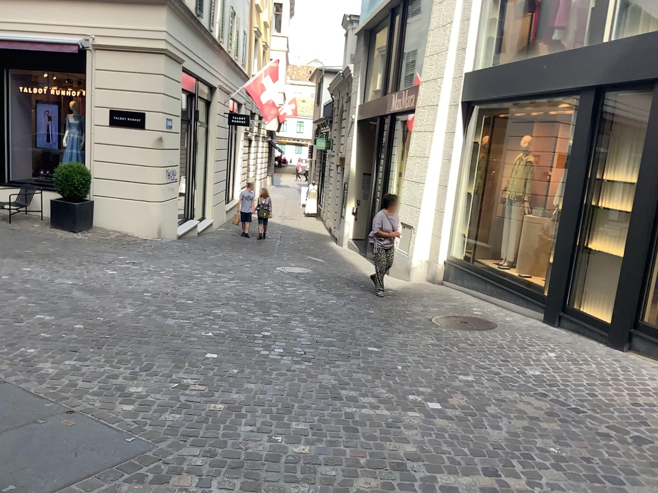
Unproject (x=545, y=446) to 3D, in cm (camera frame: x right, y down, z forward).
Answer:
(127, 115, 312)

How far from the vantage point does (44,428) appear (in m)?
2.87

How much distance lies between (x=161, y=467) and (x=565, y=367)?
367 centimetres

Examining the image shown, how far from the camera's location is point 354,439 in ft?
9.98

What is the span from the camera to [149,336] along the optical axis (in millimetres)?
4719

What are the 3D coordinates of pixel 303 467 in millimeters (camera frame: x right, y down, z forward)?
(-99, 1080, 2666)

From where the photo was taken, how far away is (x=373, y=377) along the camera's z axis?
417 centimetres

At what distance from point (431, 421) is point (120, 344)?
2.57 m

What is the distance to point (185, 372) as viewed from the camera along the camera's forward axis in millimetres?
3932

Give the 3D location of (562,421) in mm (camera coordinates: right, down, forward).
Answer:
(1552, 1132, 3537)

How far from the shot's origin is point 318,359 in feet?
14.8

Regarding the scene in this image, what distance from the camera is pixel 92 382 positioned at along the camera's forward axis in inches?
141

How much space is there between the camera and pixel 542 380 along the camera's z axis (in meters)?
4.38

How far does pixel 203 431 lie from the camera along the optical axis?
300 centimetres
